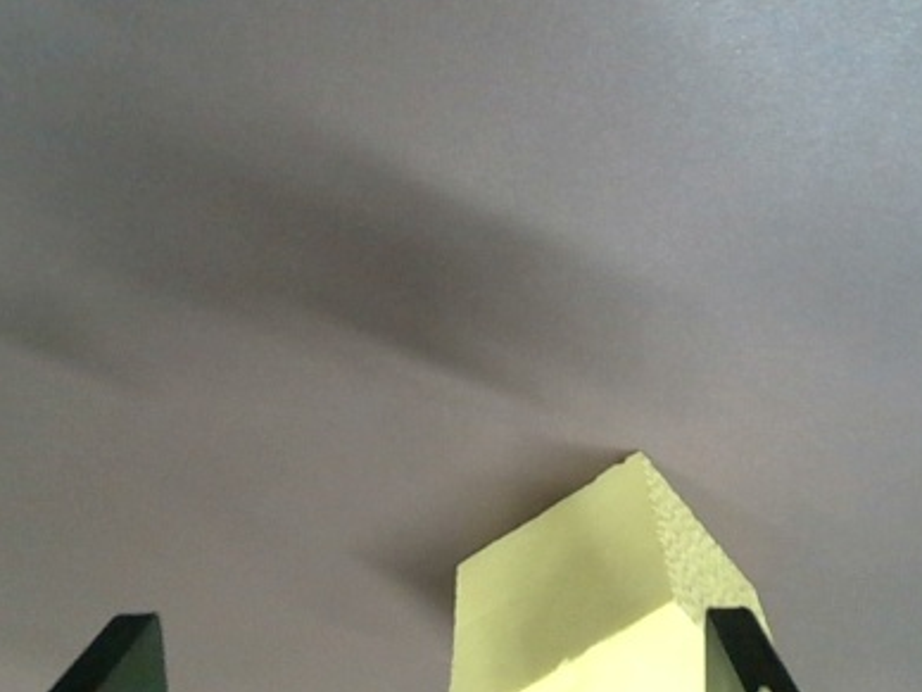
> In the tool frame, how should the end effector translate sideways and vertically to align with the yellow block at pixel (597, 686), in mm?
Right 34 millimeters, down 36 millimeters
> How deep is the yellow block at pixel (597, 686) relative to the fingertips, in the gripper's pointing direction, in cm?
4.1 centimeters
